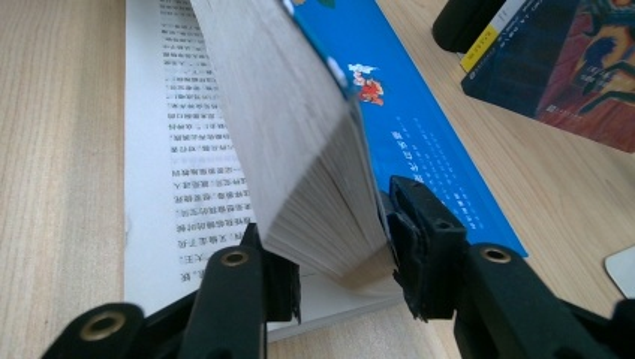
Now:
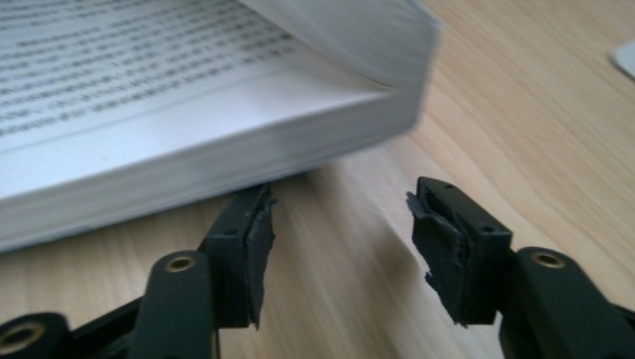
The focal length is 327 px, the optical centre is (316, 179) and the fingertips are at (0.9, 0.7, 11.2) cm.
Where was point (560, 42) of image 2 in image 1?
[566, 239]
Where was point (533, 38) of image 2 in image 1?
[547, 230]
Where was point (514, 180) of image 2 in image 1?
out of view
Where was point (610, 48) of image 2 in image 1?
[603, 255]
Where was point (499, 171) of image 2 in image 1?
out of view
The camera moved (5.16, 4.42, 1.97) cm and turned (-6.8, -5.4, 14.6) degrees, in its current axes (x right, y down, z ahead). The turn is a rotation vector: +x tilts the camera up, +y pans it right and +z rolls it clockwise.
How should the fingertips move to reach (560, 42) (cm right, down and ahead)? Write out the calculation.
Match in image 1: (566, 239)
Lens distortion: small
Corrected for the turn = (566, 239) rotated by (6.8, 5.4, -14.6) degrees = (620, 129)
Parallax in y = 129 - 42 = 87 px
Pixels from centre = 129 - 179 = -50 px
Depth = (focal length * move down - pixels from centre * move ahead) / parallax = (327 * 4.42 - (-50) * 1.97) / 87 = (1445.34 - (-98.5)) / 87 = 1543.84 / 87 = 17.7 cm
Right of the camera ≈ 13.3 cm
Down from the camera ≈ -7.6 cm
From the fingertips = (right, down, depth) - fingertips = (13.3, -7.6, 17.7) - (0.9, 0.7, 11.2) = (12.4, -8.3, 6.5) cm
Between the fingers? no
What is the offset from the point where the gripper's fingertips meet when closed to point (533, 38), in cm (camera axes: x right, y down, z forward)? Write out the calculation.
Match in image 1: (547, 230)
Lens distortion: small
Corrected for the turn = (547, 230) rotated by (6.8, 5.4, -14.6) degrees = (597, 125)
Parallax in y = 125 - 38 = 87 px
Pixels from centre = 125 - 179 = -54 px
Depth = (focal length * move down - pixels from centre * move ahead) / parallax = (327 * 4.42 - (-54) * 1.97) / 87 = (1445.34 - (-106.38)) / 87 = 1551.72 / 87 = 17.8 cm
Right of the camera = (x - centre x) * depth / focal length = (533 - 316) * 17.8 / 327 = 11.8 cm
Down from the camera = (y - centre y) * depth / focal length = (38 - 179) * 17.8 / 327 = -7.7 cm
From the fingertips = (right, down, depth) - fingertips = (11.8, -7.7, 17.8) - (0.9, 0.7, 11.2) = (10.9, -8.4, 6.6) cm
Between the fingers? no
